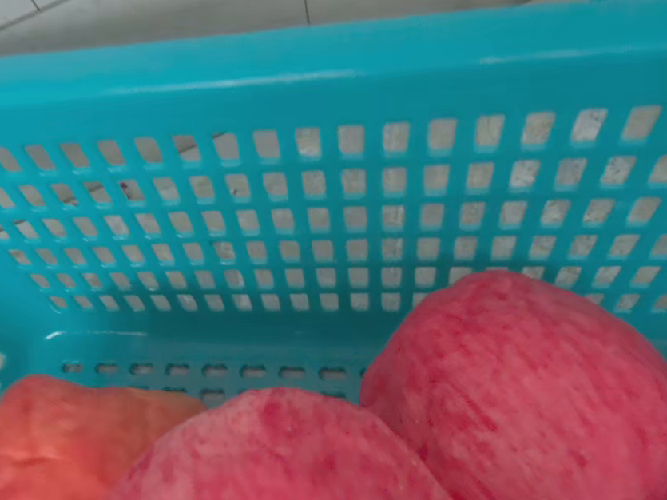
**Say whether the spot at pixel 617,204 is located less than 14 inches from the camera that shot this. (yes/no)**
yes

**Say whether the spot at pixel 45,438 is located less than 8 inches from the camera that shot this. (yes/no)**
yes

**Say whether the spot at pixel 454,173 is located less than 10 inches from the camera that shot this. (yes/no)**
yes

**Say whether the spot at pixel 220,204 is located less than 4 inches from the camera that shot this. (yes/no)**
no

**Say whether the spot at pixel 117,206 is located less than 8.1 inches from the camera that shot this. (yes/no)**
yes

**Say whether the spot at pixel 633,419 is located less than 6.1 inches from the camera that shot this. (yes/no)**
yes

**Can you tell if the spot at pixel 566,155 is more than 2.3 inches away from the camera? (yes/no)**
yes

